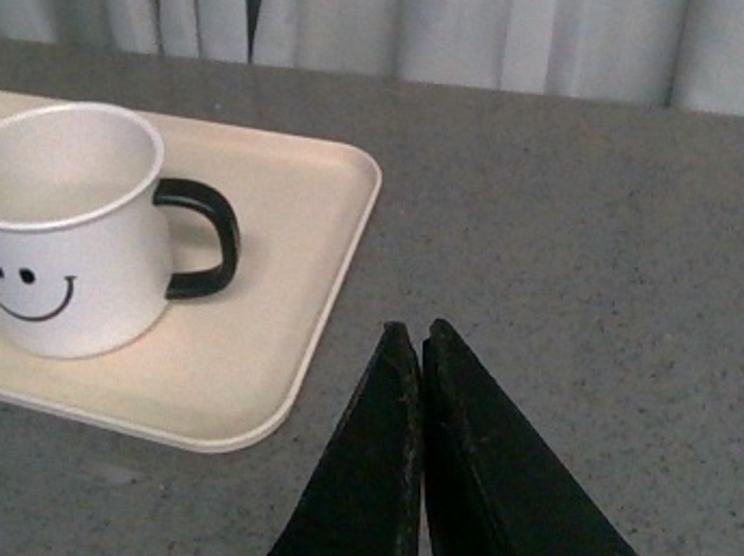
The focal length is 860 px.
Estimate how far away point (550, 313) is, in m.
0.43
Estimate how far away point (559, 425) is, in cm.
37.2
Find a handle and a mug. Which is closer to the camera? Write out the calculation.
Handle: at (180, 192), depth ≈ 38.6 cm
Mug: at (54, 188), depth ≈ 43.8 cm
Depths: 38.6 < 43.8
Answer: handle
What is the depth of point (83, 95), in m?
0.62
